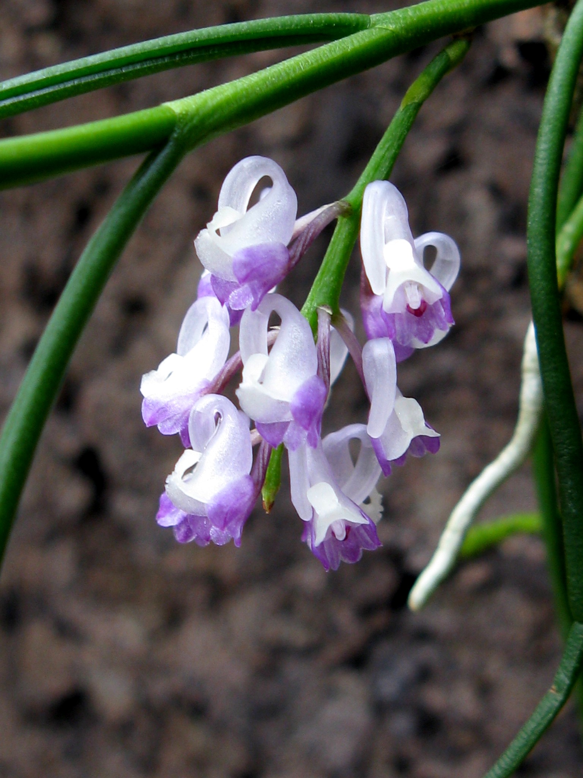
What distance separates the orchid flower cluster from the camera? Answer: It's about 2.4 in away.
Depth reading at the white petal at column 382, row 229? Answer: I'd say 2.5 in.
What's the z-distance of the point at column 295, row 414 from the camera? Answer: 2.4 in, roughly.
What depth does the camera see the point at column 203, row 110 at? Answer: Somewhere near 2.4 in.
